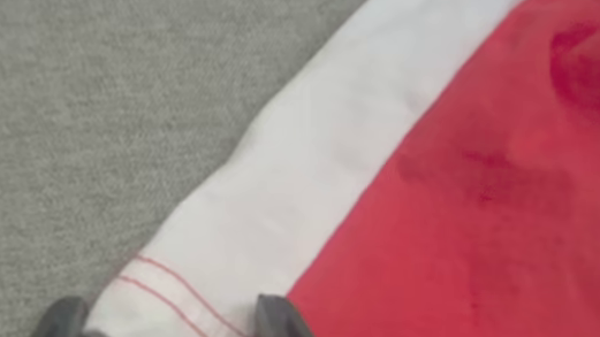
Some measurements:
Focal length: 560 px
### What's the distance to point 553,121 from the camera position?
5.6 in

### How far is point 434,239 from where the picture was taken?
5.0 in

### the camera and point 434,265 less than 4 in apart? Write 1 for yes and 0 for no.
0

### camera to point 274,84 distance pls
5.7 in

